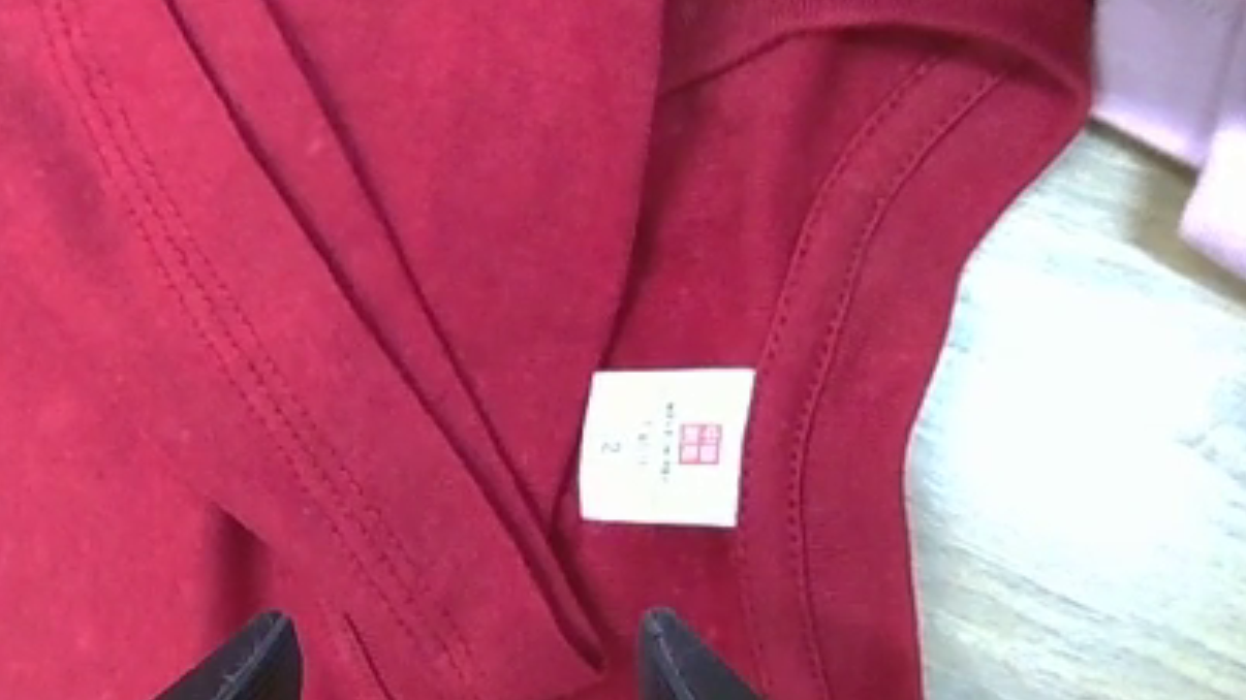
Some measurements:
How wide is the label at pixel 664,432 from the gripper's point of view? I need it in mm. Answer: ~26 mm
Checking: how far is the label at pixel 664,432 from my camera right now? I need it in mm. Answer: ~197 mm
